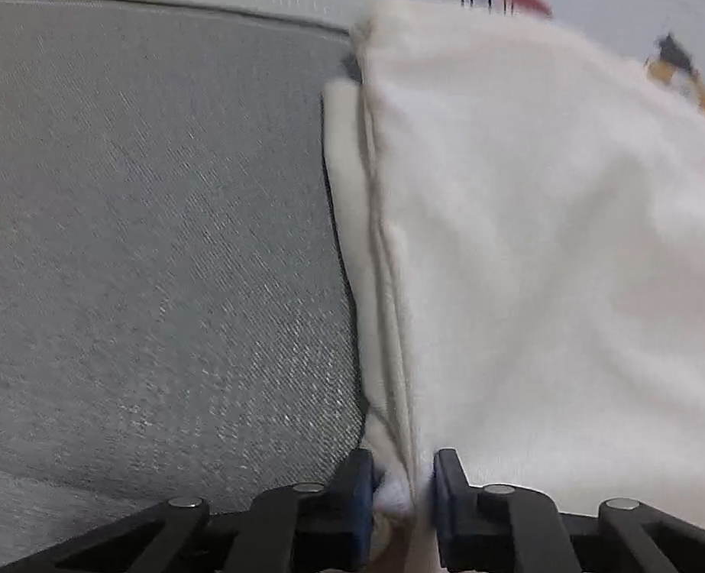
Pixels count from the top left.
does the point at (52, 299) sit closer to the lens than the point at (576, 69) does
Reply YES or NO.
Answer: YES.
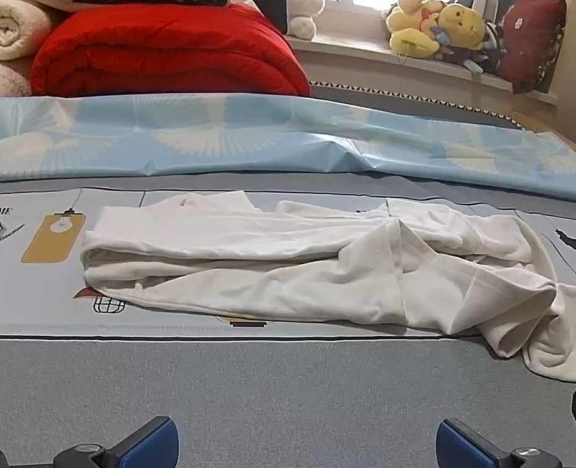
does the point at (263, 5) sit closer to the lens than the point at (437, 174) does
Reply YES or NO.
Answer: NO.
